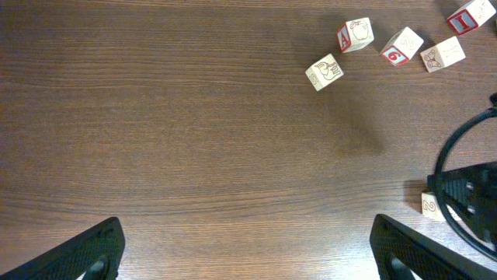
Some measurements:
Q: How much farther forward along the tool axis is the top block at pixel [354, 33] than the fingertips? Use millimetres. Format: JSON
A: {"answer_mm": 265}
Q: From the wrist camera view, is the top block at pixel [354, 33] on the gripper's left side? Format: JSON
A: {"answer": false}
